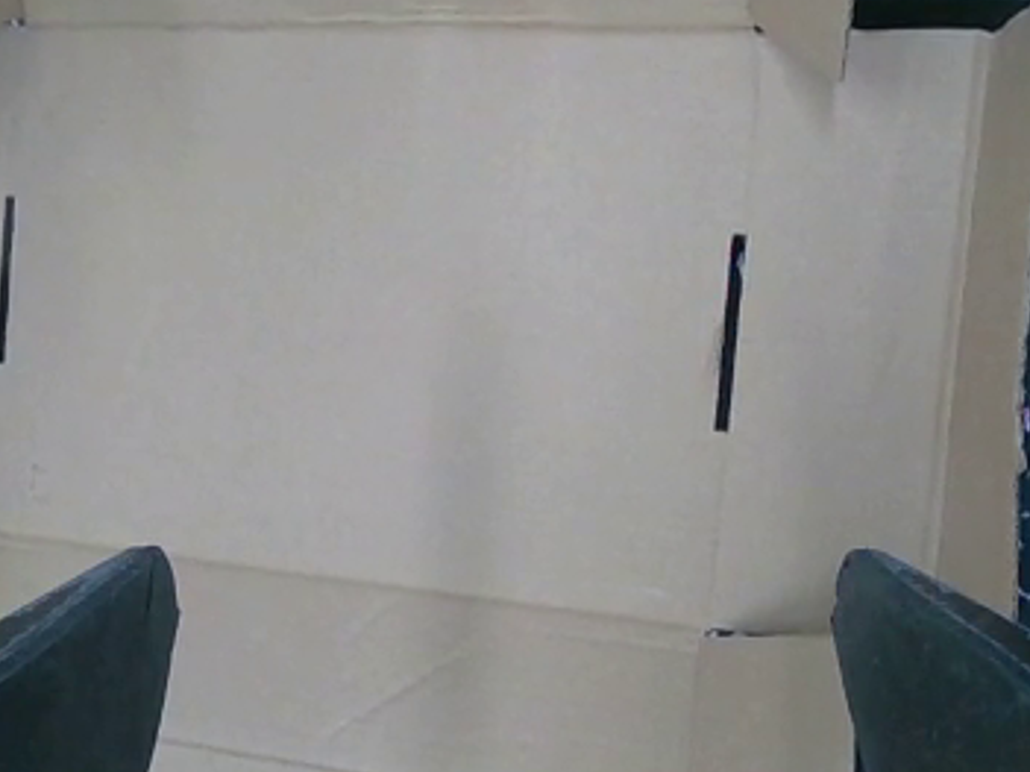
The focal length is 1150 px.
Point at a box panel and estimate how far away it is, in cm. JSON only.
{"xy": [359, 274], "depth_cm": 37.6}
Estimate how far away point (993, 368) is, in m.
0.302
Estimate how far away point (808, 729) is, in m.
0.311
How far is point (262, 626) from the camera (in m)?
0.378
